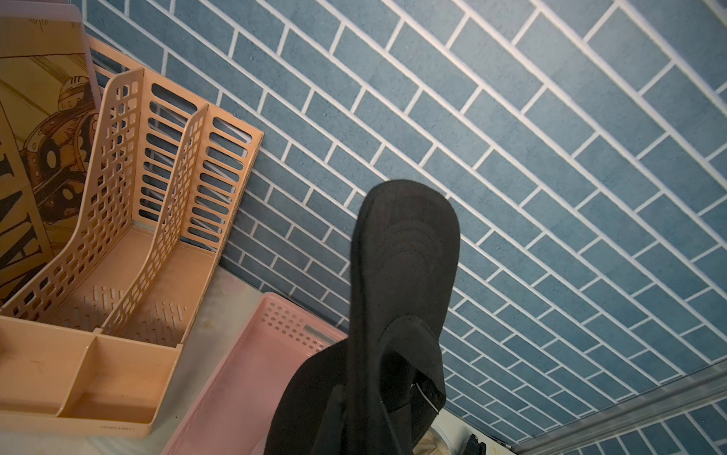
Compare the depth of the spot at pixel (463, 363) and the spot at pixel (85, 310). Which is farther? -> The spot at pixel (463, 363).
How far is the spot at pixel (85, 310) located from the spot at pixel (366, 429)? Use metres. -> 0.484 m.
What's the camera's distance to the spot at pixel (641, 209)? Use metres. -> 0.352 m.
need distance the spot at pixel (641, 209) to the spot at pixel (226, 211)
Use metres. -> 0.653 m.
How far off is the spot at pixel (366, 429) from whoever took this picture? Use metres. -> 0.067 m.
